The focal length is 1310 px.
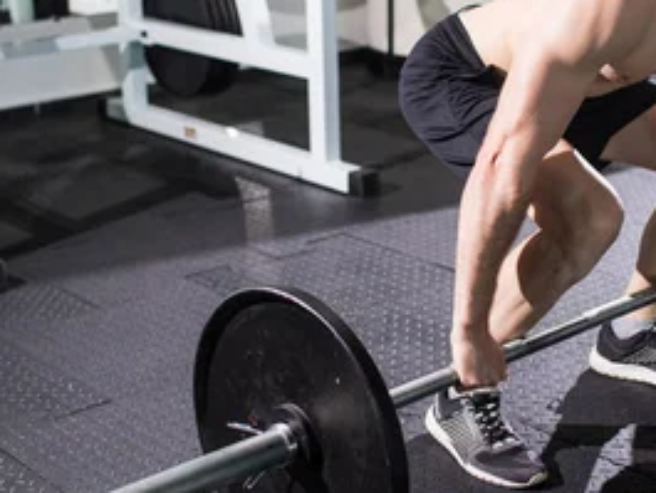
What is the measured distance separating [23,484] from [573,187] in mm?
983

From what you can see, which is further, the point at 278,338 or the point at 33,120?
the point at 33,120

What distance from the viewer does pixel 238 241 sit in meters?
3.23

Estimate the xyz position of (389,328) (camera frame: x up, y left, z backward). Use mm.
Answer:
(-166, -126, -2665)

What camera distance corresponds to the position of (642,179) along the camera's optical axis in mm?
3685

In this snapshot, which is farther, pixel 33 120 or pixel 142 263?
pixel 33 120

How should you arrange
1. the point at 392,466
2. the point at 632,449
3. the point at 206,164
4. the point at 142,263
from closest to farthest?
the point at 392,466 < the point at 632,449 < the point at 142,263 < the point at 206,164

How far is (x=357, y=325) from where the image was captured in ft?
8.76

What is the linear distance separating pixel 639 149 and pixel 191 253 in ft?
4.43

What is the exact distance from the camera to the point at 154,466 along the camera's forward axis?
2.15 metres

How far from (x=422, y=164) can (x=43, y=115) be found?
1417 millimetres

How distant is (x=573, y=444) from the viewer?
7.15 ft

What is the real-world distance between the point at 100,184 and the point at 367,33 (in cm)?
172

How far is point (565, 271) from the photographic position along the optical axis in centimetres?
201

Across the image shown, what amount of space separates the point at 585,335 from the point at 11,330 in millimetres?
1173

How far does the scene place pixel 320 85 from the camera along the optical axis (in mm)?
3504

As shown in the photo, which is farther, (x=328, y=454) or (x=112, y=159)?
(x=112, y=159)

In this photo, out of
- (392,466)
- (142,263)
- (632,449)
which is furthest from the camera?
(142,263)

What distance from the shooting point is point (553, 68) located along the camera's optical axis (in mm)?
1602

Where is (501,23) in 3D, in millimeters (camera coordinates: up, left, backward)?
(333, -259, -1933)

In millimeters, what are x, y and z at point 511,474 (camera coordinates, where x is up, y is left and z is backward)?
(-354, -286, -2040)

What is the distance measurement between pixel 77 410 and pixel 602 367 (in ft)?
3.14

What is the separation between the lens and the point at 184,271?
3.03 metres
